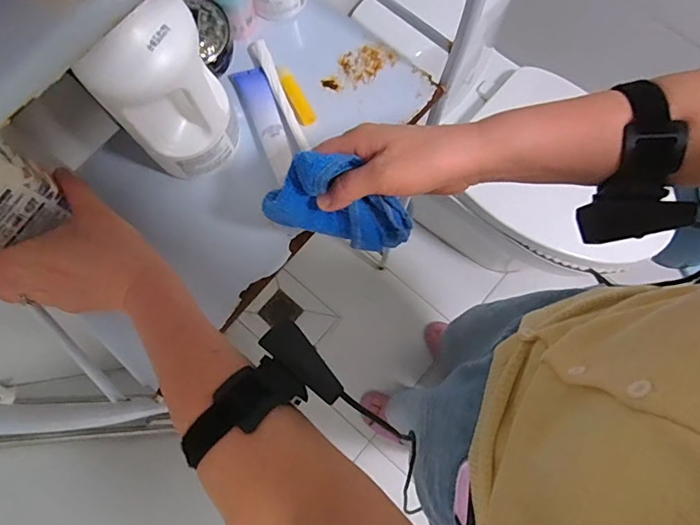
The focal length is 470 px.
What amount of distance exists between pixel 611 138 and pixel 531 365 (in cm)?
18.1

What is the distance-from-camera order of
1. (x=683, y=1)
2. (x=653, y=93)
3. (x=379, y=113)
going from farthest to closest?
(x=683, y=1) > (x=379, y=113) > (x=653, y=93)

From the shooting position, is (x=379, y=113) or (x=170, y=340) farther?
(x=379, y=113)

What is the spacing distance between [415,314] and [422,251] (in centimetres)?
18.6

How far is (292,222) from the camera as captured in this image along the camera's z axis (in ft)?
1.27

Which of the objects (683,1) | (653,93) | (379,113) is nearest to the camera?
(653,93)

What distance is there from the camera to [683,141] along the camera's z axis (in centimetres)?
30.9

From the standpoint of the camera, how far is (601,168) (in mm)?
332

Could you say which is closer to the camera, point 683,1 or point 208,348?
point 208,348

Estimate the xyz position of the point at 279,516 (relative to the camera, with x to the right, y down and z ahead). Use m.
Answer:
(-0.039, 0.139, 0.257)

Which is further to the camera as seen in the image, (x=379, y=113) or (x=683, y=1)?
(x=683, y=1)

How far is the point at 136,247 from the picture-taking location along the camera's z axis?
0.36 m

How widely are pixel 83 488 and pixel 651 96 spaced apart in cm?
75.7

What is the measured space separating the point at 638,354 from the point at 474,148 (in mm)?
163

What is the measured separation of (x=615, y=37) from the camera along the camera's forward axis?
1263 mm

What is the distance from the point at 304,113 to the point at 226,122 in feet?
0.31

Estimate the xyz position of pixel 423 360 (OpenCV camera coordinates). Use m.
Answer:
(0.201, 0.274, 1.313)

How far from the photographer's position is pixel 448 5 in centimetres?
83.3

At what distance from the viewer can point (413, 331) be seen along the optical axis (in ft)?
4.40

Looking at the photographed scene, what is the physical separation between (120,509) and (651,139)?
73.4cm

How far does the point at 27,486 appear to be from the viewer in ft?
1.85

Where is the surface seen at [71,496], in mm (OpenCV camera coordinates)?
(-365, 306, 597)

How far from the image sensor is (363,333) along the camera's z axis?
4.374 feet
